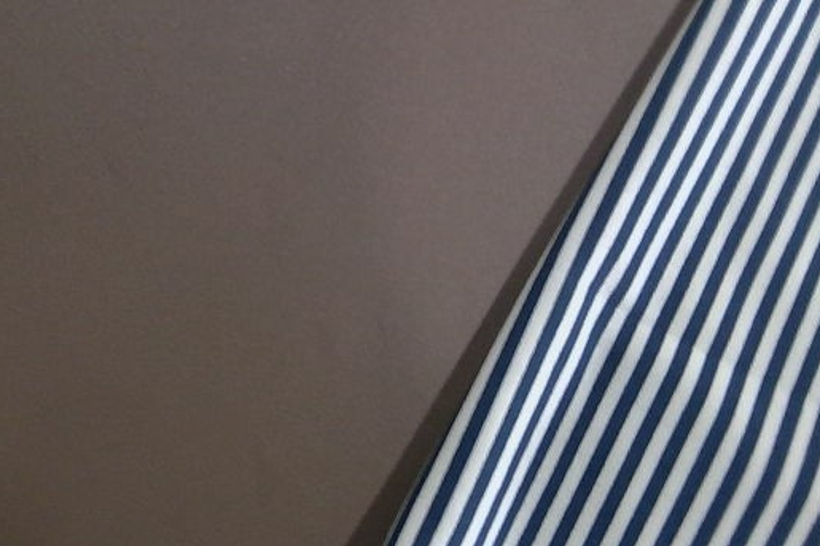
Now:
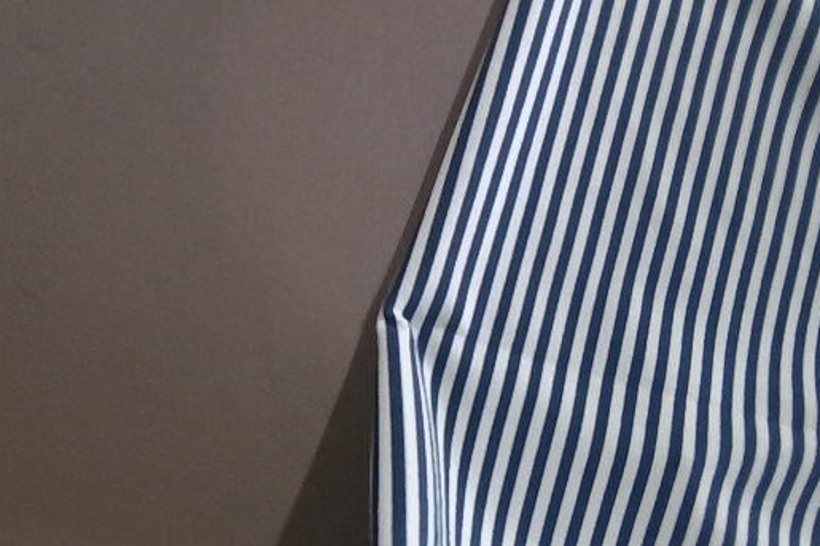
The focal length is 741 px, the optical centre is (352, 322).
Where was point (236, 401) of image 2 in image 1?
[338, 342]
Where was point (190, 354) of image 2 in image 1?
[294, 276]
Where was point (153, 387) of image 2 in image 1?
[244, 307]
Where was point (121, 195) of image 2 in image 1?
[247, 76]
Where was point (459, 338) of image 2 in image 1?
[621, 313]
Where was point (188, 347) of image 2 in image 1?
[293, 268]
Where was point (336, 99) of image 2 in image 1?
[519, 6]
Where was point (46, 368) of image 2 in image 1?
[126, 262]
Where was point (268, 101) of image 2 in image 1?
out of view
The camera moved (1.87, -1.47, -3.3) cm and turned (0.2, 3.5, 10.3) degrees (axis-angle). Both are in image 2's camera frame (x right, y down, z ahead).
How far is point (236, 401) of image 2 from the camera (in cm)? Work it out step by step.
Match in image 1: (338, 342)
Lens distortion: small
With the camera's turn undone = (338, 342) rotated by (-0.2, -3.5, -10.3) degrees = (297, 351)
Shift in x = 297 − 236 = 61 px
Pixels from centre = 297 − 352 = -55 px
Depth = (focal length × move right − pixels from centre × move ahead) / shift = (741 × 1.87 − (-55) × (-3.3)) / 61 = (1385.67 − 181.5) / 61 = 1204.17 / 61 = 19.7 cm
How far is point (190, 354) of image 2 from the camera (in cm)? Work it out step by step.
Match in image 1: (294, 276)
Lens distortion: small
With the camera's turn undone = (294, 276) rotated by (-0.2, -3.5, -10.3) degrees = (241, 294)
Shift in y = 294 − 354 = -60 px
Pixels from centre = 294 − 322 = -28 px
Depth = (focal length × move down − pixels from centre × move ahead) / shift = (741 × (-1.47) − (-28) × (-3.3)) / (-60) = (-1089.27 − 92.4) / (-60) = -1181.67 / (-60) = 19.7 cm
